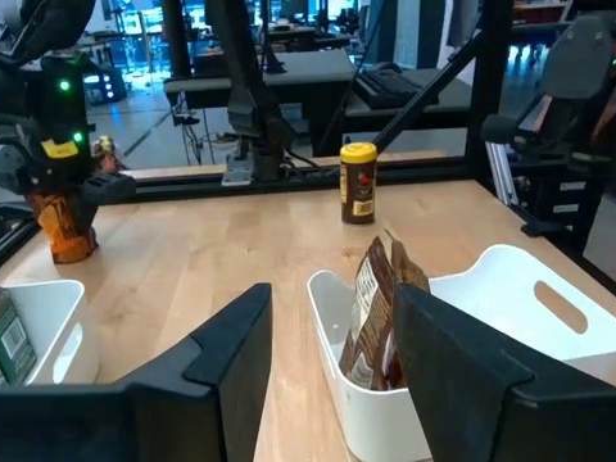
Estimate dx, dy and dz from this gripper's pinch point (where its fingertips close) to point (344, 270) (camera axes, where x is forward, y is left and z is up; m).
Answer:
(0.388, -0.037, -0.027)

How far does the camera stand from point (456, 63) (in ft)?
2.124

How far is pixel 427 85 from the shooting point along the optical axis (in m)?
0.662

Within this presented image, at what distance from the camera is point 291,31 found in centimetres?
335.4

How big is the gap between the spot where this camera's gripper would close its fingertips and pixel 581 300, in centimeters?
27.8

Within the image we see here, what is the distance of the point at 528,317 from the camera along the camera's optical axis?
361 millimetres

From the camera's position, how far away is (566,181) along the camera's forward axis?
73.5 centimetres

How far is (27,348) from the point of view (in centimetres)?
35.7

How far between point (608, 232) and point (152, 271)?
231.7cm

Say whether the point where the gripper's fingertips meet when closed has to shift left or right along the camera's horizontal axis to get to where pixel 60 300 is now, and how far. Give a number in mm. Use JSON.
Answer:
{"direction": "left", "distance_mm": 222}

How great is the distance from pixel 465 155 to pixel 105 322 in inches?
24.18

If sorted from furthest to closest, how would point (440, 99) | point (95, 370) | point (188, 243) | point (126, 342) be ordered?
point (440, 99) > point (188, 243) > point (126, 342) > point (95, 370)

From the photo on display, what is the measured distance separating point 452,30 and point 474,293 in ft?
14.517

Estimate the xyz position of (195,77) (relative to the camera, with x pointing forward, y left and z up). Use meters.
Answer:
(1.006, 0.274, 0.374)

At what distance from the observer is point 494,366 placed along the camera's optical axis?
0.064 metres

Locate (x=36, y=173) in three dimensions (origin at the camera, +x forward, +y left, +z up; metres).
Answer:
(0.466, 0.313, 0.066)

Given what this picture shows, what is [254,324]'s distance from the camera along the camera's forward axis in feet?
0.257

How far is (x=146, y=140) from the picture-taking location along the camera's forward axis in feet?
13.264

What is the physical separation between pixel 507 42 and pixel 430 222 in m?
0.302

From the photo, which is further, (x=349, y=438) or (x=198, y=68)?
(x=198, y=68)

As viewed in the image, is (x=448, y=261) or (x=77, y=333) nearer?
(x=77, y=333)

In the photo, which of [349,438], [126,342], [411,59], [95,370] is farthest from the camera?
[411,59]

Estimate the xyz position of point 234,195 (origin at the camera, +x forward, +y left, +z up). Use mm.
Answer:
(716, 128, 61)

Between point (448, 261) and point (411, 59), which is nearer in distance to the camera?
point (448, 261)

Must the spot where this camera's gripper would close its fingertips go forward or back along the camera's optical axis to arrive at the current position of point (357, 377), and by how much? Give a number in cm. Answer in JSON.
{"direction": "forward", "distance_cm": 18.3}

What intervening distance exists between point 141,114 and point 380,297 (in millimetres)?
5125

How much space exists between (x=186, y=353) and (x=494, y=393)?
48 millimetres
